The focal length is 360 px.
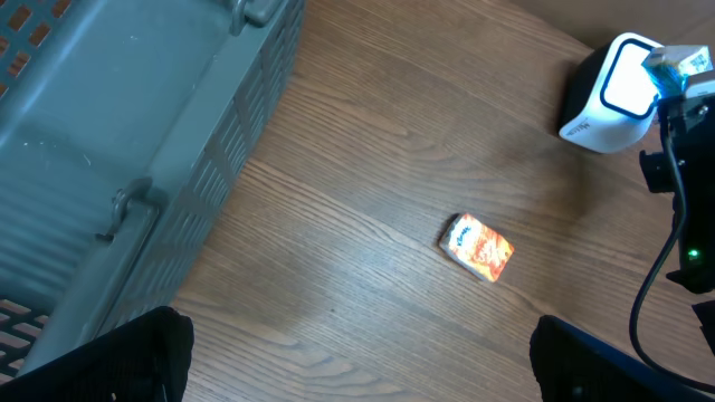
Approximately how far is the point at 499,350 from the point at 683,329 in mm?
268

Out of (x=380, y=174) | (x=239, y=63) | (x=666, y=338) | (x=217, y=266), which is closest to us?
(x=239, y=63)

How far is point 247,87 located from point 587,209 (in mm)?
464

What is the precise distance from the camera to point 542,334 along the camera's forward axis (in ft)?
0.300

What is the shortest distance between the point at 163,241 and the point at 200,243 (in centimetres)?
16.0

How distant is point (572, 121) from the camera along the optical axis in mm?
460

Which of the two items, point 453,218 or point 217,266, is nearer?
point 217,266

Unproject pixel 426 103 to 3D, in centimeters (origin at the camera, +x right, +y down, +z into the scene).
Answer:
(8.7, -12.9, 47.1)

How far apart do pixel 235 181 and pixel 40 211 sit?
0.196 metres

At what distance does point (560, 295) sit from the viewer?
0.460m

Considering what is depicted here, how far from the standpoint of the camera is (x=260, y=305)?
400mm

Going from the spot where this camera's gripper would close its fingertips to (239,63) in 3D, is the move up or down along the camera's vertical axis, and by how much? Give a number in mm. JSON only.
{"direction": "up", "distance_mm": 113}

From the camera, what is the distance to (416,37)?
1.590 ft

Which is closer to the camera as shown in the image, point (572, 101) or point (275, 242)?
point (275, 242)

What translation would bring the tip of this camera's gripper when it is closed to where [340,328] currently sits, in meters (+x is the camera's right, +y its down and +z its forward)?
(-0.021, 0.109, 0.315)

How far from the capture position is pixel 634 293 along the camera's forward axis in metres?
0.479

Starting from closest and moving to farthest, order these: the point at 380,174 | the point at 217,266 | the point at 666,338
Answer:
the point at 217,266 < the point at 380,174 < the point at 666,338

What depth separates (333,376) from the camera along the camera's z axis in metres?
0.401

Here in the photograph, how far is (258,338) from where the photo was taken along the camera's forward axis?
0.395 m

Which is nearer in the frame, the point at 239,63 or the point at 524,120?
the point at 239,63

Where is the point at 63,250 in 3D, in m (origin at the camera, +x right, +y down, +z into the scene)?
(-0.302, 0.049, 0.367)

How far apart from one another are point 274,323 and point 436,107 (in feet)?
1.083

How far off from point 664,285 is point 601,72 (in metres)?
0.301

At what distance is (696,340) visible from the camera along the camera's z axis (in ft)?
1.581

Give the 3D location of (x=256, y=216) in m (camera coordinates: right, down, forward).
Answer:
(-0.117, 0.015, 0.414)

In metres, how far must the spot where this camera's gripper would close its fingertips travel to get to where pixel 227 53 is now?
0.175

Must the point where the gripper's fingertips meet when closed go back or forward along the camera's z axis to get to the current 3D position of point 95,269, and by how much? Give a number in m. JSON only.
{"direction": "forward", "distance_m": 0.044}
